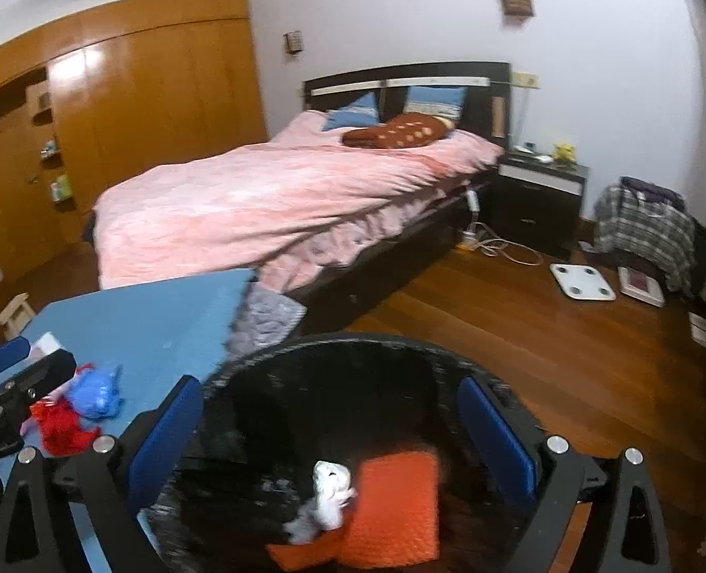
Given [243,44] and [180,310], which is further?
[243,44]

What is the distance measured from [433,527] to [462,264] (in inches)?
52.46

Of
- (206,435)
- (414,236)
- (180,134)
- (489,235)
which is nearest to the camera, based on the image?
(206,435)

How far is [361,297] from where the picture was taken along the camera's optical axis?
1150 millimetres

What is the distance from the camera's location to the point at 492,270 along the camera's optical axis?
54.75 inches

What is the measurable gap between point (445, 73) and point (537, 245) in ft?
4.069

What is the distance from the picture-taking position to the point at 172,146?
103.23 inches

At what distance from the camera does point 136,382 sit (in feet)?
1.051

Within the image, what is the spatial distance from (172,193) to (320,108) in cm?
195.6

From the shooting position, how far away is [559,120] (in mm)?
1353

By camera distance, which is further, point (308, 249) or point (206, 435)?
point (308, 249)

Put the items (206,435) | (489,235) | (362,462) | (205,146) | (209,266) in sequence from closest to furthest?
(206,435)
(362,462)
(209,266)
(489,235)
(205,146)

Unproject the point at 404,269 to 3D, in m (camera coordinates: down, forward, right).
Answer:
(-0.071, 1.293, 0.212)

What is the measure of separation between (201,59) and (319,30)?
51.77 inches

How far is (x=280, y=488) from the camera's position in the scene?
32.3 cm

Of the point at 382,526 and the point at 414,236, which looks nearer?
the point at 382,526

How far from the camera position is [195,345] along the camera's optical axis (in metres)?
0.381

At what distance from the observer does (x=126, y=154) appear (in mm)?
2289

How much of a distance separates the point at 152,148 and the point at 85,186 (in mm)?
793

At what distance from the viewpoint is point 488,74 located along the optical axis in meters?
1.491

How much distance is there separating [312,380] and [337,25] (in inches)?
112.06

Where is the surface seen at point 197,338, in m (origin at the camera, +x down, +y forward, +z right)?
(0.071, 0.391, -0.210)

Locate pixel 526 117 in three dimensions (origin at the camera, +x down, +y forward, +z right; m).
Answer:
(-1.010, 1.496, 1.053)
